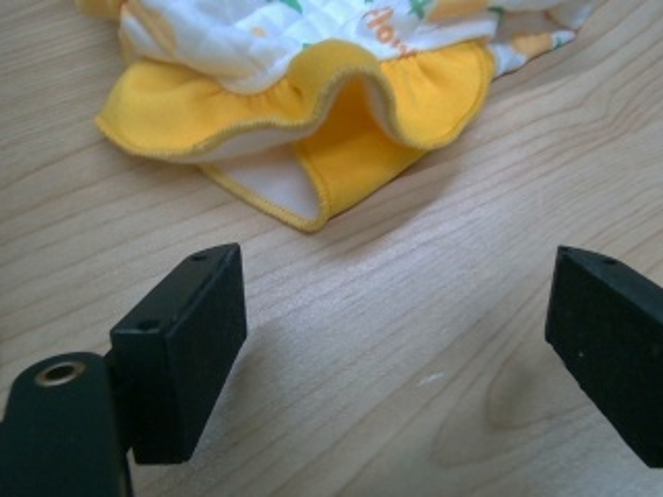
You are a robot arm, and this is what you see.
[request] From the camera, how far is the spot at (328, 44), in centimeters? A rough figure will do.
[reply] 11 centimeters
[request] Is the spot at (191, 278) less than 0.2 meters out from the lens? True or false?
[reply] true
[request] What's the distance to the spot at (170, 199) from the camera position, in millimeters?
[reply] 132 millimeters
